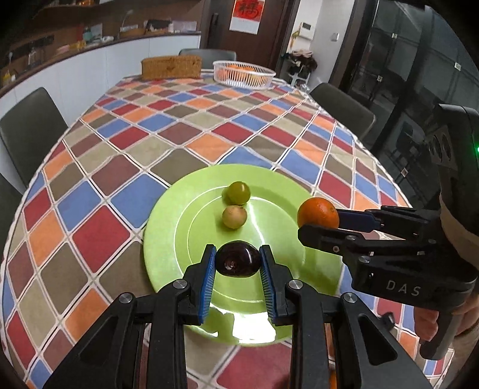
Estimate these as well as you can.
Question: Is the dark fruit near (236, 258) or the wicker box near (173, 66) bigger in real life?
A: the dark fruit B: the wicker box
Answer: B

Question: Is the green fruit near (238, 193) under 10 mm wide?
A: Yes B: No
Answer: B

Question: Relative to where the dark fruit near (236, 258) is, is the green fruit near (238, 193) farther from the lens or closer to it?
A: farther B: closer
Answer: A

